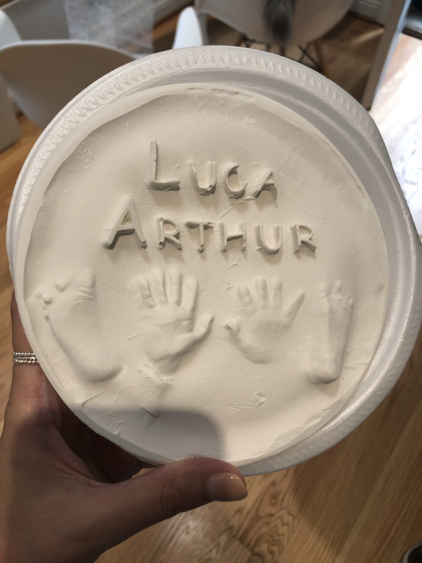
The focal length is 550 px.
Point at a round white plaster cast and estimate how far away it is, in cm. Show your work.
Position in the image: (198, 284)
Edge pixels: (120, 101), (283, 447)
Span in pixels = √((283 - 120)² + (447 - 101)²) = 382 px
Real span ≈ 18.2 cm
Distance from the camera = focal length · real span / span in pixels = 550 · 18.2 / 382 = 26.2 cm
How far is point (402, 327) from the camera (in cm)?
28.3
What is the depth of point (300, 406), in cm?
26.8
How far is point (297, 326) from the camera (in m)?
0.266
